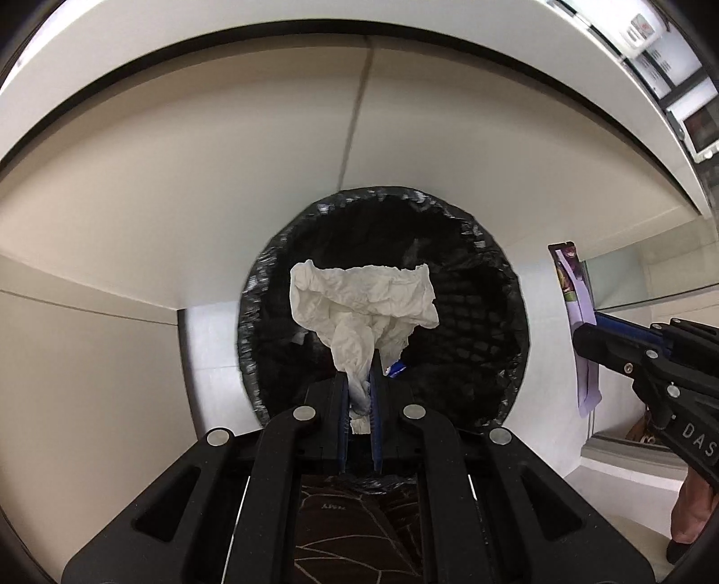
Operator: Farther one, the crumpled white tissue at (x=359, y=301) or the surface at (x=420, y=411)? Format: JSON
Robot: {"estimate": "crumpled white tissue at (x=359, y=301)"}
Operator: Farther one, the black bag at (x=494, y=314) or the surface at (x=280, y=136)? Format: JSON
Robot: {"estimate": "black bag at (x=494, y=314)"}
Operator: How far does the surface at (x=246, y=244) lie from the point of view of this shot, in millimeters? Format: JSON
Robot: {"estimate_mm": 325}
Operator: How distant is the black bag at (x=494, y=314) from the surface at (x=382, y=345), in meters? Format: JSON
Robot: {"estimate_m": 0.21}
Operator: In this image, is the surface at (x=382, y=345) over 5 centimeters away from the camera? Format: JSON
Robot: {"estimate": true}
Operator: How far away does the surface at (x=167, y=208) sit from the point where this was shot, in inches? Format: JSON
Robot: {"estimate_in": 8}
